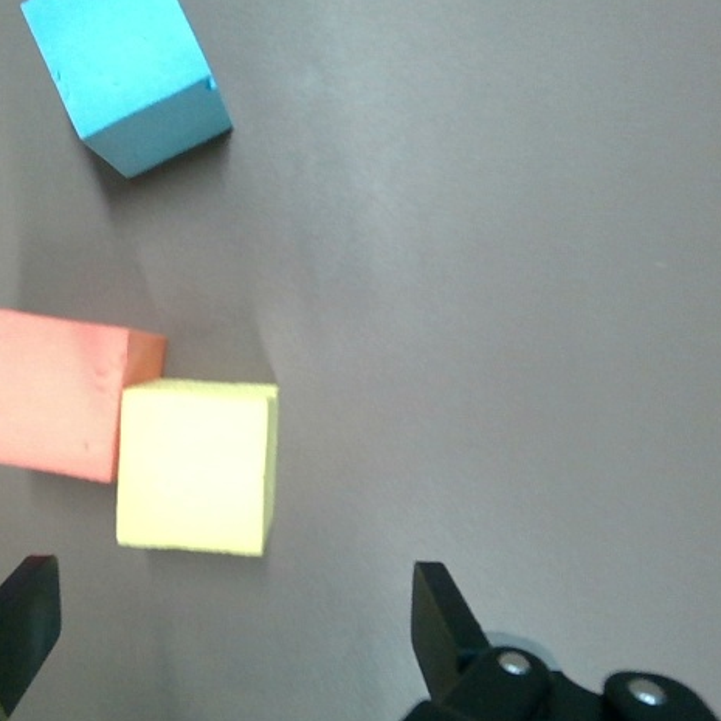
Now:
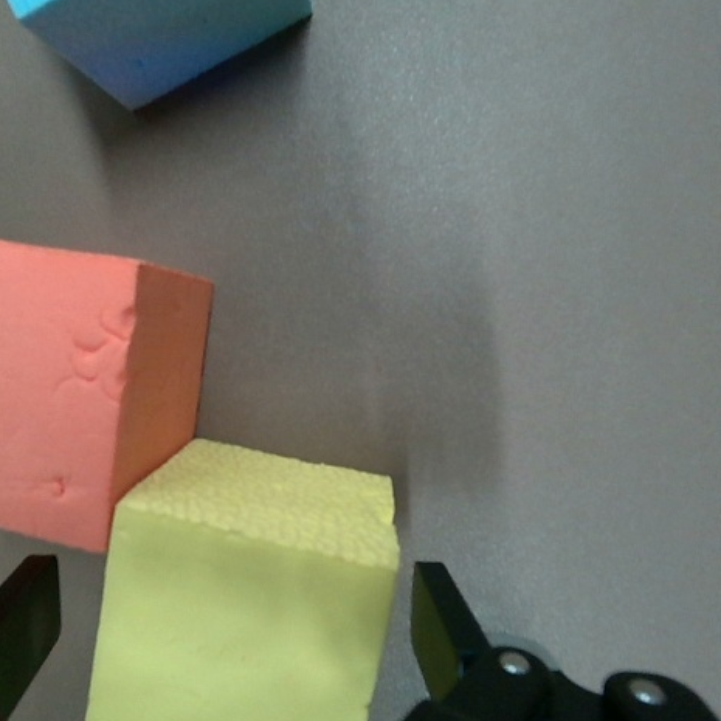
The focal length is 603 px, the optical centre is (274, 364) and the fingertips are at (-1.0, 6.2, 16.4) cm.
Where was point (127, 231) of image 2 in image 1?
[126, 255]
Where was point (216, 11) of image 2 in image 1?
[180, 129]
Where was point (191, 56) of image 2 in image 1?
[165, 150]
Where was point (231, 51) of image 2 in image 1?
[188, 146]
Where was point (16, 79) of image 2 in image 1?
[55, 155]
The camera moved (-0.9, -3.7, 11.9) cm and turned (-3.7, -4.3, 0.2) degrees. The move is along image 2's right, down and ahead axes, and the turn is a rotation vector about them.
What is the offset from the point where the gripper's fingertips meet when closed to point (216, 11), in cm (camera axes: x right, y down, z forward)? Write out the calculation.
Match in image 1: (180, 129)
Lens distortion: small
Corrected for the turn = (180, 129) rotated by (3.7, 4.3, -0.2) degrees = (223, 86)
Shift in y = 86 − 11 = 75 px
Pixels from centre = 86 − 364 = -278 px
Depth = (focal length × move down − pixels from centre × move ahead) ÷ shift = (603 × (-3.7) − (-278) × 11.9) ÷ 75 = (-2231.1 − (-3308.2)) ÷ 75 = 1077.1 ÷ 75 = 14.4 cm
Right of the camera = (x − centre x) × depth ÷ focal length = (216 − 274) × 14.4 ÷ 603 = -1.4 cm
Down from the camera = (y − centre y) × depth ÷ focal length = (11 − 364) × 14.4 ÷ 603 = -8.4 cm
Offset = (right, down, depth) − fingertips = (-1.4, -8.4, 14.4) − (-1.0, 6.2, 16.4) = (-0.4, -14.6, -2.0) cm
Is that point where the fingertips would close? no
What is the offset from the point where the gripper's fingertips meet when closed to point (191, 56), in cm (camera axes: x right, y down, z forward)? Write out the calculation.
Match in image 1: (165, 150)
Lens distortion: small
Corrected for the turn = (165, 150) rotated by (3.7, 4.3, -0.2) degrees = (208, 108)
Shift in y = 108 − 56 = 52 px
Pixels from centre = 108 − 364 = -256 px
Depth = (focal length × move down − pixels from centre × move ahead) ÷ shift = (603 × (-3.7) − (-256) × 11.9) ÷ 52 = (-2231.1 − (-3046.4)) ÷ 52 = 815.3 ÷ 52 = 15.7 cm
Right of the camera = (x − centre x) × depth ÷ focal length = (191 − 274) × 15.7 ÷ 603 = -2.2 cm
Down from the camera = (y − centre y) × depth ÷ focal length = (56 − 364) × 15.7 ÷ 603 = -8.0 cm
Offset = (right, down, depth) − fingertips = (-2.2, -8.0, 15.7) − (-1.0, 6.2, 16.4) = (-1.2, -14.2, -0.7) cm
Is that point where the fingertips would close? no
